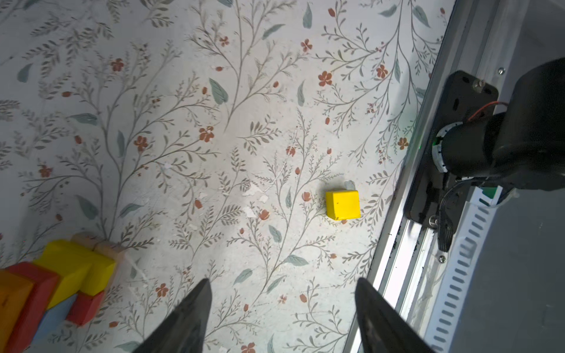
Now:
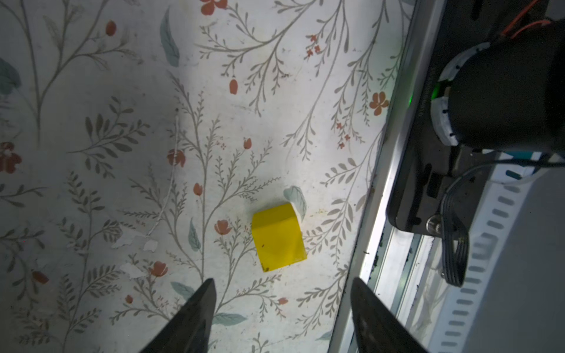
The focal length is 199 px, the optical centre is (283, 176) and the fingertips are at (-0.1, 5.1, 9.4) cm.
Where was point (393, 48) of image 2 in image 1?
[412, 116]
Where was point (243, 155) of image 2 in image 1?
[325, 157]
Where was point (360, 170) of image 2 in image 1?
[389, 179]
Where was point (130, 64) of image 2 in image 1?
[280, 101]
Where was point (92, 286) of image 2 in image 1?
[224, 217]
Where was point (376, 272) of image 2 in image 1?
[394, 253]
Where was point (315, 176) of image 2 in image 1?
[363, 177]
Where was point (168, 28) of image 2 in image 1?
[302, 88]
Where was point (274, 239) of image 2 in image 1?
[344, 200]
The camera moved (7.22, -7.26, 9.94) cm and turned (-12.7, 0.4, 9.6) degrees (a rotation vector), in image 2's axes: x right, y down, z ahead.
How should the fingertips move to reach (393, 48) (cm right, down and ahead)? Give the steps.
In image 1: (412, 116)
Lens distortion: small
With the camera's turn undone = (412, 116) rotated by (12.7, -0.4, -9.6) degrees = (407, 40)
Shift in x = 407 − 393 = 14 px
Pixels from centre = 407 − 283 = 124 px
Depth = (focal length × move right − pixels from centre × move ahead) / shift = (199 × 7.22 − 124 × 9.94) / 14 = (1436.78 − 1232.56) / 14 = 204.22 / 14 = 14.6 cm
Right of the camera ≈ 8.1 cm
Down from the camera ≈ -8.9 cm
From the fingertips = (right, down, depth) − fingertips = (8.1, -8.9, 14.6) − (-0.1, 5.1, 9.4) = (8.2, -14.0, 5.2) cm
Between the fingers? no
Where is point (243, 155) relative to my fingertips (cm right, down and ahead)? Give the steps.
In image 1: (325, 157)
Lens distortion: small
With the camera's turn undone = (325, 157) rotated by (12.7, -0.4, -9.6) degrees = (318, 104)
Shift in x = 318 − 243 = 75 px
Pixels from centre = 318 − 283 = 35 px
Depth = (focal length × move right − pixels from centre × move ahead) / shift = (199 × 7.22 − 35 × 9.94) / 75 = (1436.78 − 347.9) / 75 = 1088.88 / 75 = 14.5 cm
Right of the camera = (x − centre x) × depth / focal length = (243 − 283) × 14.5 / 199 = -2.9 cm
Down from the camera = (y − centre y) × depth / focal length = (155 − 176) × 14.5 / 199 = -1.5 cm
From the fingertips = (right, down, depth) − fingertips = (-2.9, -1.5, 14.5) − (-0.1, 5.1, 9.4) = (-2.8, -6.6, 5.1) cm
Between the fingers? no
